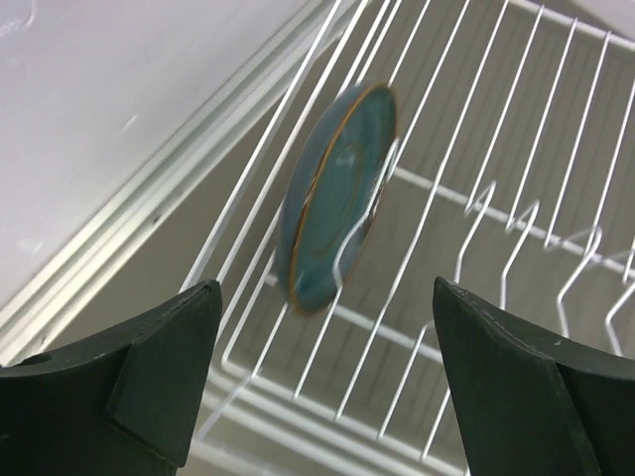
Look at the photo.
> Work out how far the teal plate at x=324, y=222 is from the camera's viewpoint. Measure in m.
approx. 0.219m
